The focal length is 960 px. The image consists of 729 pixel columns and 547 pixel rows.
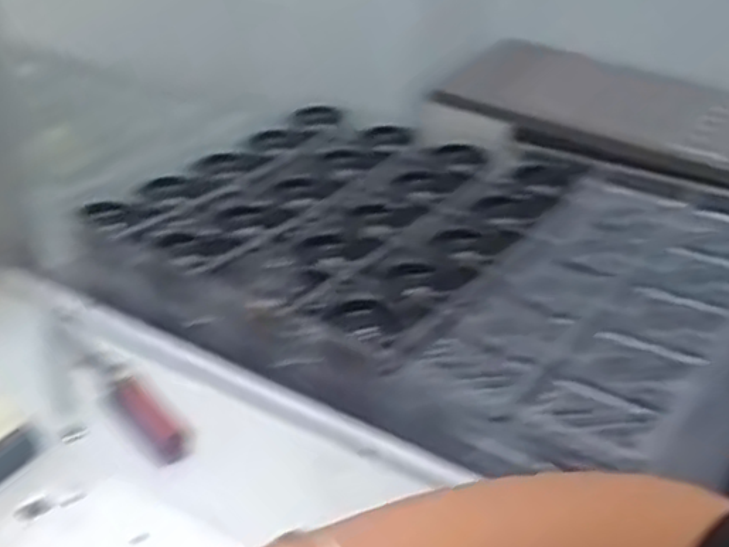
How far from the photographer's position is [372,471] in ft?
1.601

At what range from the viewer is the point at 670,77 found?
3.926ft

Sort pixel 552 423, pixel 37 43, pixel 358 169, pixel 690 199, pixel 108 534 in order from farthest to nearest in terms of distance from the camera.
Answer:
pixel 37 43 → pixel 358 169 → pixel 690 199 → pixel 552 423 → pixel 108 534

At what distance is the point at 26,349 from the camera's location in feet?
1.818

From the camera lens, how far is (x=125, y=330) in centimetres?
57.6

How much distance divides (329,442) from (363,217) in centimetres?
20.1

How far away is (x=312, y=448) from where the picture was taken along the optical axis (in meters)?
0.503

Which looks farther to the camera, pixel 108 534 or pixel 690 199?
pixel 690 199

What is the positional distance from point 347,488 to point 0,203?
319mm

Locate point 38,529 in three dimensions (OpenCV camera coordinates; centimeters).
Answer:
(-13.7, 10.8, 39.7)

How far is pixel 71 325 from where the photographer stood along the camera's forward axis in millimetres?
578

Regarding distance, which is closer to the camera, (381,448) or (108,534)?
(108,534)

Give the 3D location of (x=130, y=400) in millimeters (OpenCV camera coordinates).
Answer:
(-127, 69, 514)

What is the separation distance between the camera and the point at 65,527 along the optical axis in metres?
0.399

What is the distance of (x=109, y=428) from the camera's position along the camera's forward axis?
0.506 meters

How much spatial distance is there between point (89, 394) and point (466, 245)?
0.810 feet

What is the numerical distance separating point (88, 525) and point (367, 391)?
174mm

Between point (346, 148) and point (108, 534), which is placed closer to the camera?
point (108, 534)

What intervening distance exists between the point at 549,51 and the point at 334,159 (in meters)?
0.700

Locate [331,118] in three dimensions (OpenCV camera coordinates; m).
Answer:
(-0.025, -0.119, 0.742)

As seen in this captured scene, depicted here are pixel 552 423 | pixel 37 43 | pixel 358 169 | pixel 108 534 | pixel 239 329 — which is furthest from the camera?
pixel 37 43

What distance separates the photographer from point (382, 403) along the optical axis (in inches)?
20.27

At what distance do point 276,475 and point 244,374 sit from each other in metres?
0.081
